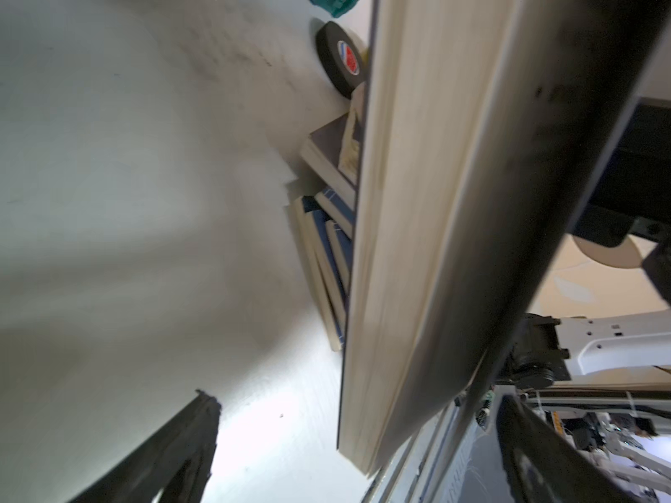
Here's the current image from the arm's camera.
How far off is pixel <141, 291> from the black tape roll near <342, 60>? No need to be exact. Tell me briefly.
The distance is about 335mm.
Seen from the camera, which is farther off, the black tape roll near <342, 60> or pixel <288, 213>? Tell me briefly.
The black tape roll near <342, 60> is further away.
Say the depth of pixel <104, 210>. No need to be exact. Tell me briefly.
Estimated at 151mm.
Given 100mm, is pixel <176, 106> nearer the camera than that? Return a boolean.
false
